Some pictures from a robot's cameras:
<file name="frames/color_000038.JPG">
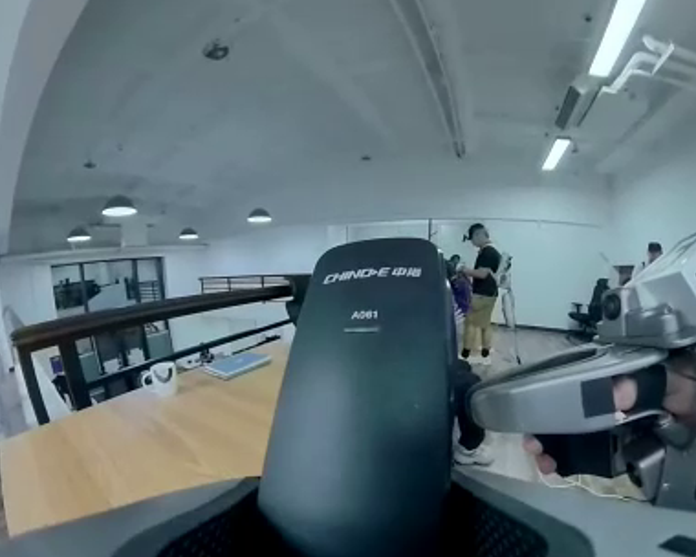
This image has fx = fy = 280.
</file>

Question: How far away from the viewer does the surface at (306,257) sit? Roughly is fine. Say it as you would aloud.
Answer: Twenty feet

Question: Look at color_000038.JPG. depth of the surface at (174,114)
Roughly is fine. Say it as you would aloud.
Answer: Ten feet

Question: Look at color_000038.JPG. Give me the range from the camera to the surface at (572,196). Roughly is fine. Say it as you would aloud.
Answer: Fifteen feet

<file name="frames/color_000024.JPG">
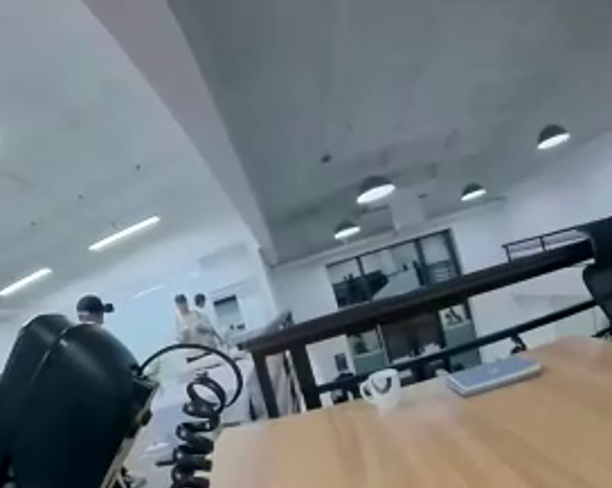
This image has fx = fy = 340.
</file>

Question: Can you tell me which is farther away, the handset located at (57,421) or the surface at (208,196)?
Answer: The surface at (208,196)

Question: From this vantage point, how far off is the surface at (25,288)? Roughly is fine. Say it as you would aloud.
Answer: Fifteen feet

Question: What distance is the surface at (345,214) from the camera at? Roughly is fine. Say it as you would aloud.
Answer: Twenty-two feet

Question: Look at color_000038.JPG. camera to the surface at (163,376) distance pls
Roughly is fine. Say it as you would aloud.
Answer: Two feet

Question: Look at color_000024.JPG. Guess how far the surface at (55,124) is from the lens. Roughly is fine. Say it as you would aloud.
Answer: Nine feet

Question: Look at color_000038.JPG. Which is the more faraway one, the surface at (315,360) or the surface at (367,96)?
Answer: The surface at (367,96)

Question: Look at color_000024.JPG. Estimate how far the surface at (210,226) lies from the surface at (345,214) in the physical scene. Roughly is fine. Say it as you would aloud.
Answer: Eight feet

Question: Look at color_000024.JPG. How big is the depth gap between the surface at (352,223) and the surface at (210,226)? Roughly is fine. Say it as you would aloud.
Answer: Four feet

